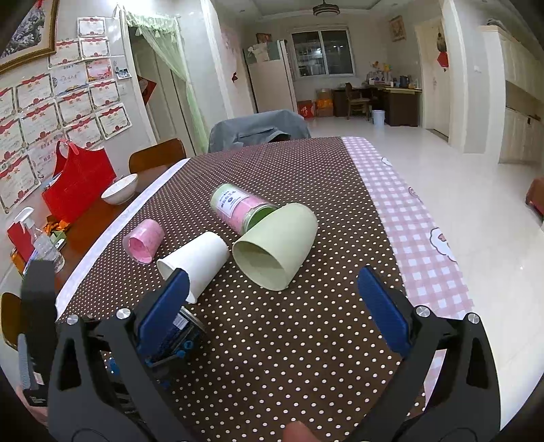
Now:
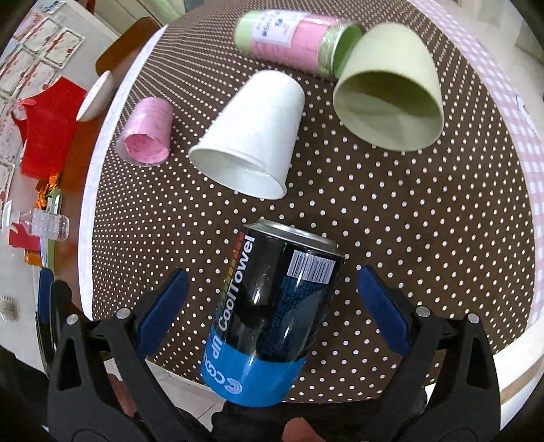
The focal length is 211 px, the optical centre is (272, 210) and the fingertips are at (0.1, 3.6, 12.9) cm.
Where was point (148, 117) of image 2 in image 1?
[147, 232]
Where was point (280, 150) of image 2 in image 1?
[202, 276]
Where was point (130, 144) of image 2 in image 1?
[132, 242]
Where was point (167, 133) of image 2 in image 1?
[155, 247]
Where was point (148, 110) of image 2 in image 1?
[149, 228]
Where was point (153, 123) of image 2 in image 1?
[149, 237]
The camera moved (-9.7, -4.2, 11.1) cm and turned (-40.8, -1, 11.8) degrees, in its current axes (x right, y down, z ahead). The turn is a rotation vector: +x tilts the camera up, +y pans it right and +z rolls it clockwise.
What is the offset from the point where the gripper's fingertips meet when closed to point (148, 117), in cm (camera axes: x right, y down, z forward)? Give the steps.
Same point in image 1: (147, 232)
Lens distortion: too large to triangulate
Depth ~ 19.1 cm
Right of the camera ~ -14.1 cm
Down from the camera ~ -10.6 cm
Offset = (right, down, depth) - fingertips = (-14.1, -10.6, 19.1) - (0.1, 3.6, 12.9) = (-14.2, -14.2, 6.2) cm
Between the fingers? no
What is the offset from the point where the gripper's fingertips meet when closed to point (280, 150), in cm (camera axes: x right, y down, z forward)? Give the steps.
Same point in image 1: (202, 276)
Lens distortion: too large to triangulate
Depth ~ 13.4 cm
Right of the camera = (x - centre x) * depth / focal length = (280 - 272) * 13.4 / 211 = 0.5 cm
Down from the camera = (y - centre y) * depth / focal length = (150 - 210) * 13.4 / 211 = -3.8 cm
Offset = (right, down, depth) - fingertips = (0.5, -3.8, 13.4) - (0.1, 3.6, 12.9) = (0.4, -7.4, 0.5) cm
Between the fingers? no
